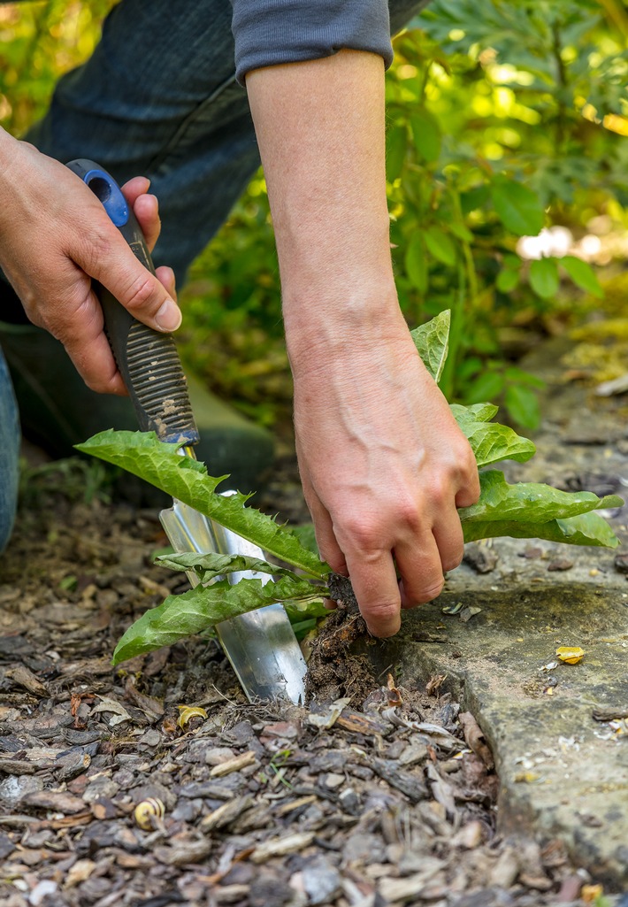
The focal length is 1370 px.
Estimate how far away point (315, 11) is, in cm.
57.1
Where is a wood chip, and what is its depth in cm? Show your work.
Pixel: (56, 802)
Edge pixels: (24, 797), (90, 812)
Apparent size = sqrt((90 - 24)^2 + (812 - 797)^2) = 68 px
Actual size: about 3.0 cm
Depth = focal length * actual size / apparent size = 1370 * 3.0 / 68 = 60.4 cm
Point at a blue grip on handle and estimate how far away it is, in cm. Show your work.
Pixel: (108, 196)
Edge pixels: (90, 170), (126, 223)
Apparent size = sqrt((126 - 90)^2 + (223 - 170)^2) = 64 px
Actual size: about 3.2 cm
Depth = focal length * actual size / apparent size = 1370 * 3.2 / 64 = 68.5 cm
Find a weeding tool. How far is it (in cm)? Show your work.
Pixel: (177, 426)
Edge pixels: (81, 158), (276, 694)
Apparent size = sqrt((276 - 81)^2 + (694 - 158)^2) = 570 px
Actual size: about 28.3 cm
Depth = focal length * actual size / apparent size = 1370 * 28.3 / 570 = 68.0 cm
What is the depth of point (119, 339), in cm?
68.3
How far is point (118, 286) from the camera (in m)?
0.66
